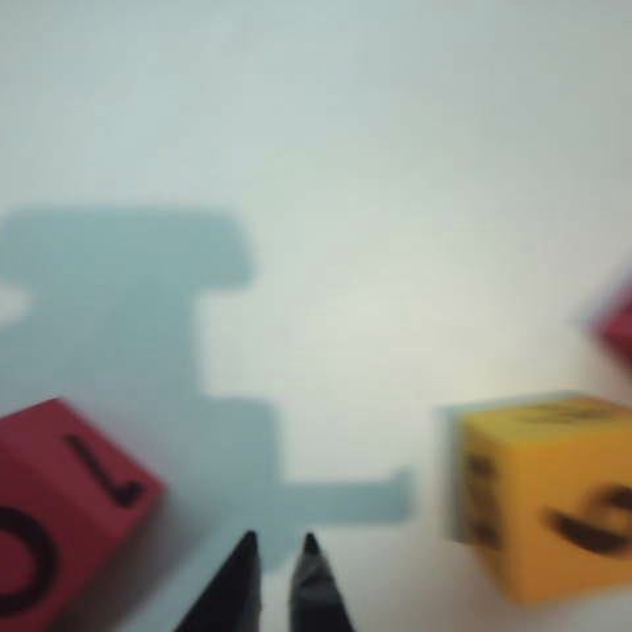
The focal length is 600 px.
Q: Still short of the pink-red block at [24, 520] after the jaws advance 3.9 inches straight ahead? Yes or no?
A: no
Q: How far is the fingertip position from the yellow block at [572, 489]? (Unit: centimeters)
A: 10.5 centimeters
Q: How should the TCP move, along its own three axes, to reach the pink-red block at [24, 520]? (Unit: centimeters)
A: left: 7.6 centimeters / down: 4.8 centimeters / forward: 5.1 centimeters
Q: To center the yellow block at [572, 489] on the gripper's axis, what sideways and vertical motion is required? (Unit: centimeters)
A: right: 7.4 centimeters / down: 4.4 centimeters
